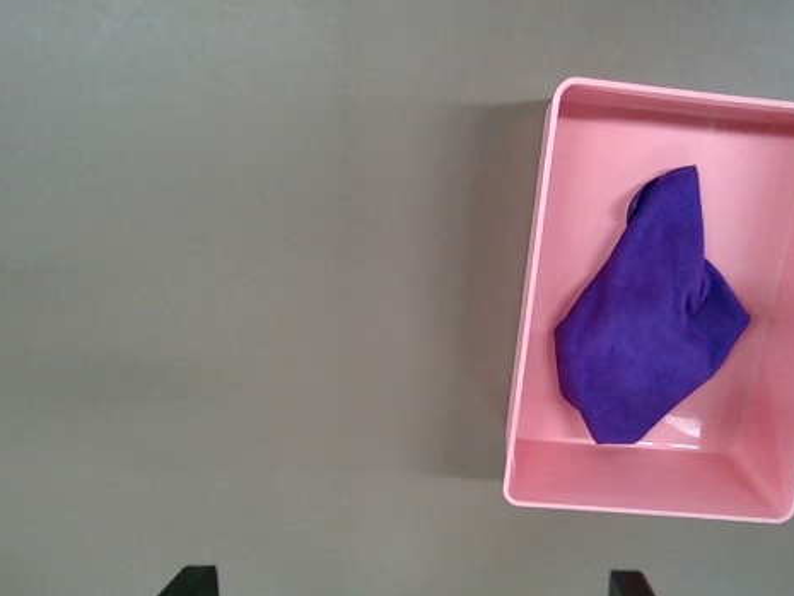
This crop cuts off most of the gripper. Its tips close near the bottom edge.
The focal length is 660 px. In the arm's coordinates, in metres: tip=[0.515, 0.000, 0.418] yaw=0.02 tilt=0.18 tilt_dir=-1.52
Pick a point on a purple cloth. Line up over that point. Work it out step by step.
Purple cloth: pixel (656, 323)
Going straight down, the gripper lands at: (444, 268)
Gap right in the image ≈ 0.178 m
Gap up in the image ≈ -0.044 m
Image right, in the arm's axes = (cos(yaw), sin(yaw)) = (cos(0.02), sin(0.02)) = (1.000, 0.020)
Image up, in the arm's axes = (-sin(yaw), cos(yaw)) = (-0.020, 1.000)
Move = gap right · image right + gap up · image up = 0.178 · (1.000, 0.020) + (-0.044) · (-0.020, 1.000) = (0.179, -0.040) m
Goal = tip + move = (0.515, 0.000) + (0.179, -0.040) = (0.694, -0.040) m
Length of the move = √(0.179² + (-0.040)²) = 0.183 m
Lined up already (within 0.02 m)? 0.183 ≥ 0.02, so no
